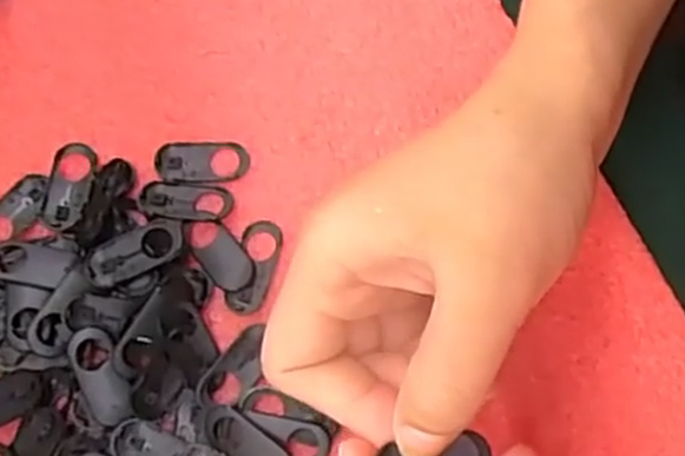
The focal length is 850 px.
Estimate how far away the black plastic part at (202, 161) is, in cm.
29.4
